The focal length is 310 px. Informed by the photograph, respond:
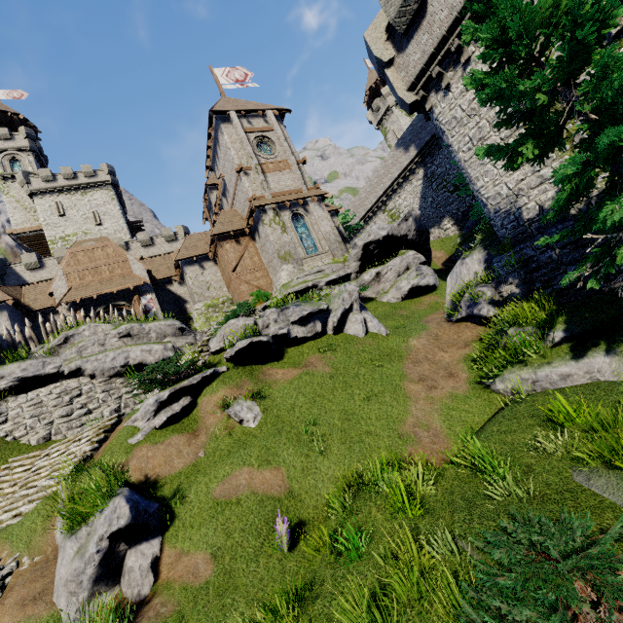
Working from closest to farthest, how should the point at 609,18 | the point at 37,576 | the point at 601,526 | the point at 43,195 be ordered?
the point at 601,526 → the point at 609,18 → the point at 37,576 → the point at 43,195

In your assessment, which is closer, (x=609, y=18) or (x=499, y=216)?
(x=609, y=18)

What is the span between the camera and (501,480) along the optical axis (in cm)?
621

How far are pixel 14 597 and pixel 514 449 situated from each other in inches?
432

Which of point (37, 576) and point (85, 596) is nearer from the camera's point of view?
point (85, 596)

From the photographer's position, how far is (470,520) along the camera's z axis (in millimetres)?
5504

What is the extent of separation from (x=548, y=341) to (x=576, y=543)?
679 centimetres

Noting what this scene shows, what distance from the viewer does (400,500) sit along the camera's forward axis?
6637mm

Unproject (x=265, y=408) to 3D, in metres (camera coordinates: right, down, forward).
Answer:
(-1.59, 3.34, 10.73)

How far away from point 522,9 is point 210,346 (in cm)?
1339

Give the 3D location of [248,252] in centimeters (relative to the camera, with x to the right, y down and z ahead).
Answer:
(-529, -497, 2627)

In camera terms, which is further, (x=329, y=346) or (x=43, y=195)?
(x=43, y=195)

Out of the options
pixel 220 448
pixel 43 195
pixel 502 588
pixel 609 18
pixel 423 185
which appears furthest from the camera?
pixel 43 195

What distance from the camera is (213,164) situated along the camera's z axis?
30172mm

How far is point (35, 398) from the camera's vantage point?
14.1 metres

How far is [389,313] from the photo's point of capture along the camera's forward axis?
17500 mm

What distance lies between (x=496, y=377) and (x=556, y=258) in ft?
15.4

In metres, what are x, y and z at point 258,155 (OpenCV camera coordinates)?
(-4.40, -12.96, 25.84)

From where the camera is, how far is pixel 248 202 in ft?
83.8

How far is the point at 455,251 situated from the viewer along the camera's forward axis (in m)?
24.9

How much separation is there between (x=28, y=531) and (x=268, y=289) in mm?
19822

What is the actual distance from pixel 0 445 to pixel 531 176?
23.2 metres

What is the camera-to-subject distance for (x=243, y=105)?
27578mm
